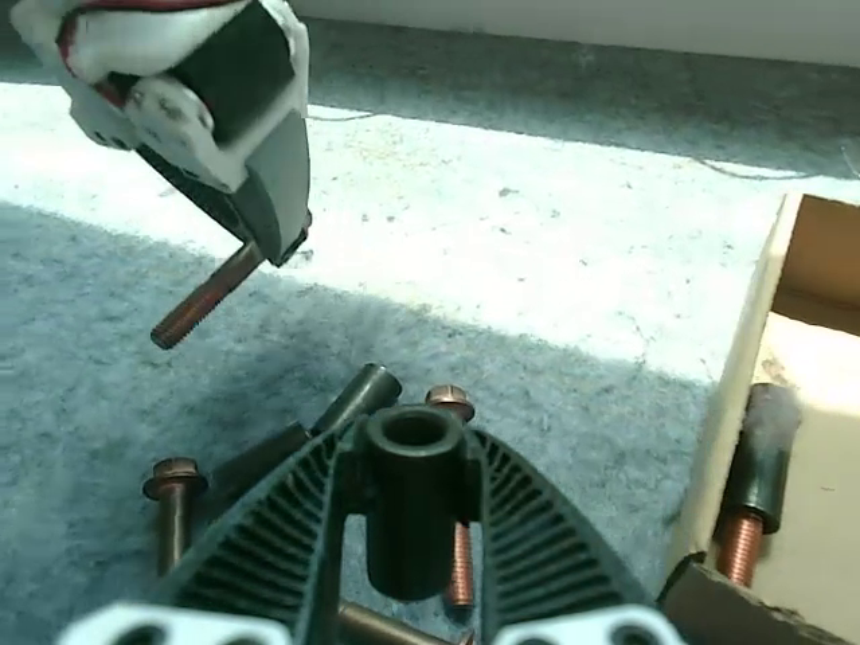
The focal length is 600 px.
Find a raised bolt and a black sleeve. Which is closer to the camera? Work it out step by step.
Raised bolt: pixel (217, 300), depth ~ 21.0 cm
Black sleeve: pixel (410, 491), depth ~ 11.3 cm
Depths: 11.3 < 21.0
Answer: black sleeve
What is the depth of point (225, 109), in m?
0.140
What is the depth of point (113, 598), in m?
0.193
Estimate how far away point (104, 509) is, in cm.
21.3
